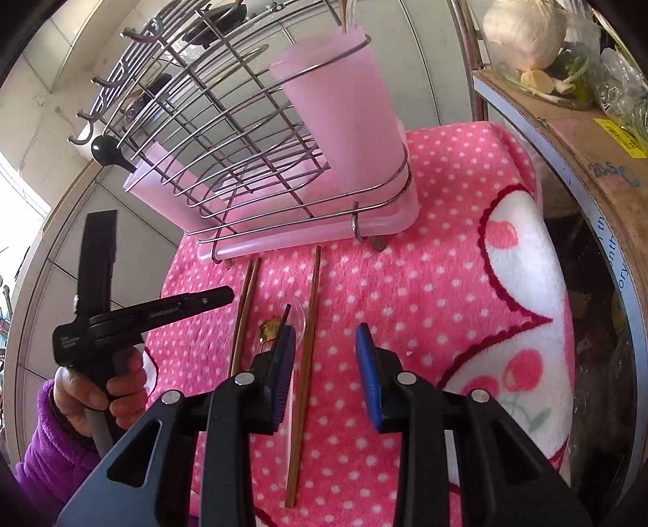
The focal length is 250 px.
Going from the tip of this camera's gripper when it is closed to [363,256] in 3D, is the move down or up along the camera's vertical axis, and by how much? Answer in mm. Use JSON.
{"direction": "up", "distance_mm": 46}

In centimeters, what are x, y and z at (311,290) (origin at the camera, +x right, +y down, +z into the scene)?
(-1.3, 2.1, 22.3)

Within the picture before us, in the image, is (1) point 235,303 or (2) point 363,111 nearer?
(2) point 363,111

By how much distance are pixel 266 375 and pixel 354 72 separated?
0.471 ft

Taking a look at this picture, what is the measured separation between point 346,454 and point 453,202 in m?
0.228

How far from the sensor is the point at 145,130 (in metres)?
0.798

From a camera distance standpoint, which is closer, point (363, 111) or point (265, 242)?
point (363, 111)

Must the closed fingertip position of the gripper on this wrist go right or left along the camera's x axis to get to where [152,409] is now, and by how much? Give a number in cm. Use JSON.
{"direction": "left", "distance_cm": 5.6}

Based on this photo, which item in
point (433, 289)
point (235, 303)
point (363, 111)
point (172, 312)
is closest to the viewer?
point (363, 111)

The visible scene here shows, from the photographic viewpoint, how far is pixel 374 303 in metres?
0.194

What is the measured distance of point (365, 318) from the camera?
19.1 cm

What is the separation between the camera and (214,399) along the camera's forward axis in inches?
2.59

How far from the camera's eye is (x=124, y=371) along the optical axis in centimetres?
13.6

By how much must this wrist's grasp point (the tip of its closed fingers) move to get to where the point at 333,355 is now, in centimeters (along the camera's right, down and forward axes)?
(0.5, 3.2, 5.8)

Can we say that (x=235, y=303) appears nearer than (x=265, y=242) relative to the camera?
No

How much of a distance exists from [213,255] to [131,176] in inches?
5.41

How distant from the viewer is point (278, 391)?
0.077 meters

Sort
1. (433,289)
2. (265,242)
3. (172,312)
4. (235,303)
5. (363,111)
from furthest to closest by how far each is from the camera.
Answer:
(235,303) > (265,242) > (433,289) > (172,312) > (363,111)

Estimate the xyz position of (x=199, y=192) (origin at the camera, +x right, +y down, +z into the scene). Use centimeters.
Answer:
(-14.1, -8.3, 24.5)

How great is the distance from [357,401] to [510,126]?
41.5 centimetres

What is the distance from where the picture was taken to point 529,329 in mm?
123

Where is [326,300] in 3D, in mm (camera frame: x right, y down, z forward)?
(1, 29, 216)

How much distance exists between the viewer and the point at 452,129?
235mm

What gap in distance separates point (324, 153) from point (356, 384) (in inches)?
6.54

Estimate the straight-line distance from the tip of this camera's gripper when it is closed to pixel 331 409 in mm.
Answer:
79

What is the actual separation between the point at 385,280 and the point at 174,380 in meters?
0.277

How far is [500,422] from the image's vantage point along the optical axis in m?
0.052
